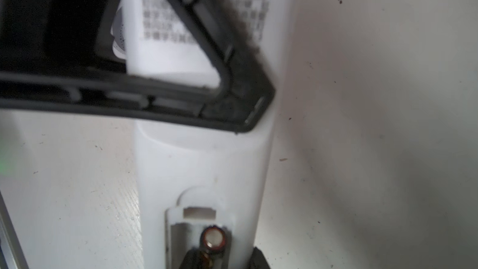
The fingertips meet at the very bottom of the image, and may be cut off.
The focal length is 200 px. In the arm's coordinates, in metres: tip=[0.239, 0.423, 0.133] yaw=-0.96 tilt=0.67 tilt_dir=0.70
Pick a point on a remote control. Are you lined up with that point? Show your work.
Remote control: pixel (202, 165)
Going straight down, the gripper lands at: (222, 259)
Error right in the picture ≈ -0.004 m
Error up in the picture ≈ 0.037 m
Picture right, in the arm's axes = (cos(yaw), sin(yaw)) = (cos(-0.96), sin(-0.96)) = (0.574, -0.819)
Picture up, in the arm's axes = (-sin(yaw), cos(yaw)) = (0.819, 0.574)
Move = error right × picture right + error up × picture up = -0.004 × (0.574, -0.819) + 0.037 × (0.819, 0.574) = (0.028, 0.025) m
New position = tip + move = (0.239, 0.423) + (0.028, 0.025) = (0.267, 0.448) m
Length of the move = √(0.028² + 0.025²) = 0.038 m
Lined up (within 0.02 m)? 0.038 ≥ 0.02, so no
